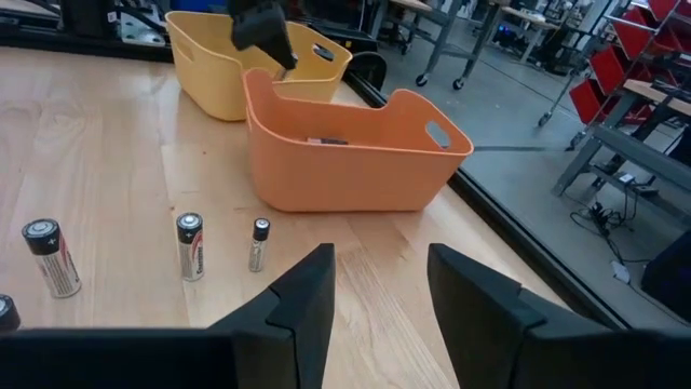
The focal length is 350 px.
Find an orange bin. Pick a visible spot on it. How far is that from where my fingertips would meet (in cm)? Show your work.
Where the fingertips would meet: pixel (382, 256), depth ≈ 10.9 cm
Orange bin: pixel (382, 172), depth ≈ 29.1 cm
Forward = object depth − fingertip depth = 29.1 − 10.9 = 18.2 cm
Right of the fingertips ≈ 1.8 cm
Down from the fingertips ≈ -3.9 cm
Distance = √(forward² + right² + down²) = √(18.2² + 1.8² + (-3.9)²) = 18.7 cm
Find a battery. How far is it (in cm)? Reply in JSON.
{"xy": [41, 232], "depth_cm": 17.2}
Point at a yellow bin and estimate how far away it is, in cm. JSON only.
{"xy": [212, 65], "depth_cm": 34.5}
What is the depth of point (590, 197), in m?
2.634
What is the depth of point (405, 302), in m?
0.264
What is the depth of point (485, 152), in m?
2.761
